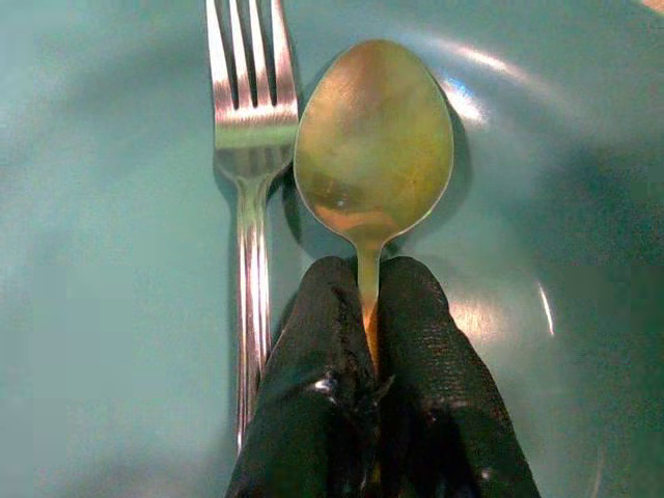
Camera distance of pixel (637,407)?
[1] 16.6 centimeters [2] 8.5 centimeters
[2]
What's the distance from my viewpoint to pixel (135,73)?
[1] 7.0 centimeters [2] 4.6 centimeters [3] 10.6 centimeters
[3]
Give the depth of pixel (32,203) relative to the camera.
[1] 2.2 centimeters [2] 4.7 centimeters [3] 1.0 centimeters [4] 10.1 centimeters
[4]
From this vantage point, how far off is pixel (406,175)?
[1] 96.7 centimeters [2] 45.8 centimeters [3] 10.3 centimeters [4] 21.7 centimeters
[3]
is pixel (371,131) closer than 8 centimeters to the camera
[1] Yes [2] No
[2]
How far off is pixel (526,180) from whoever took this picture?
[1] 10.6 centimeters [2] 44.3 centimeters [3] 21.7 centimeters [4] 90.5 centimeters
[1]
